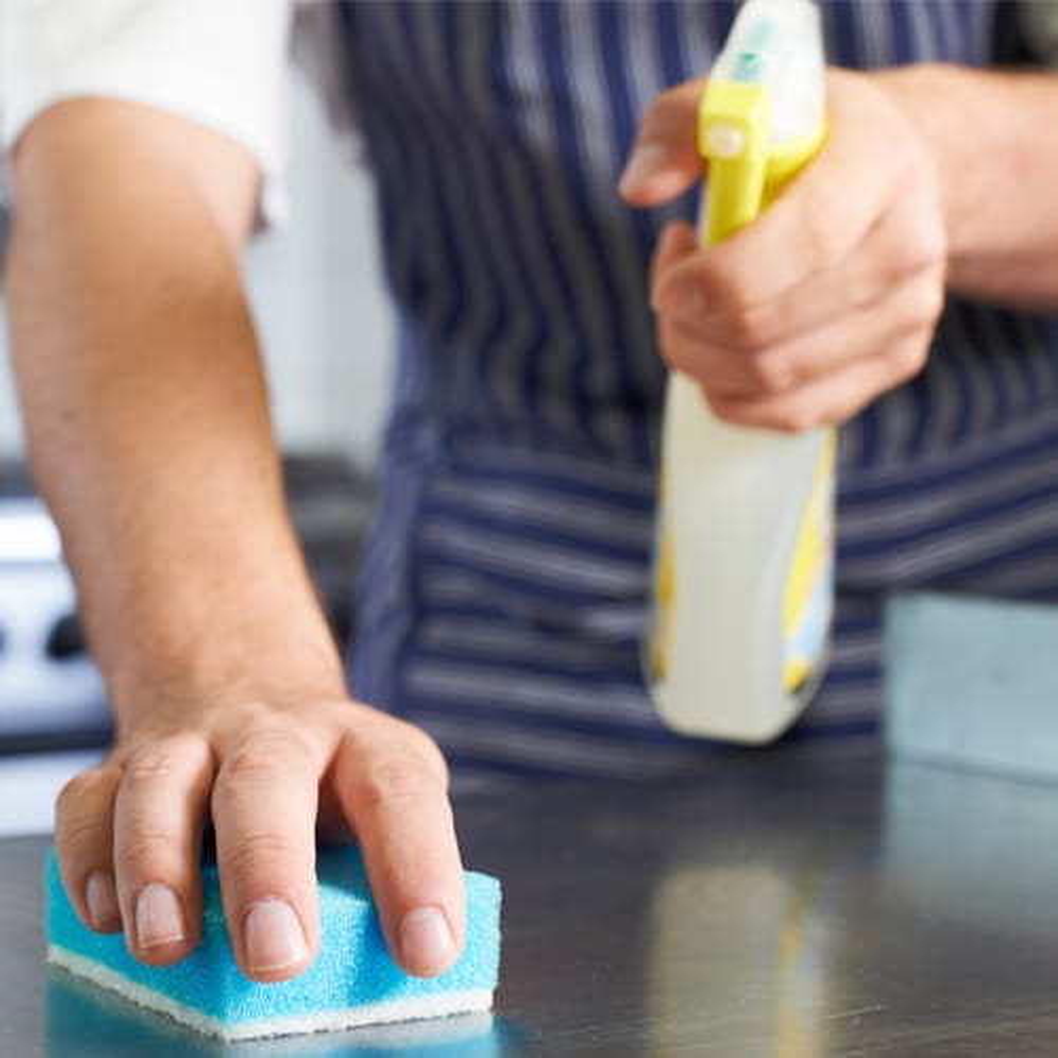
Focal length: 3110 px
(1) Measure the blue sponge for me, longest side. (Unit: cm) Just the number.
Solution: 10.5
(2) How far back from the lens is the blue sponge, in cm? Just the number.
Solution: 72.0
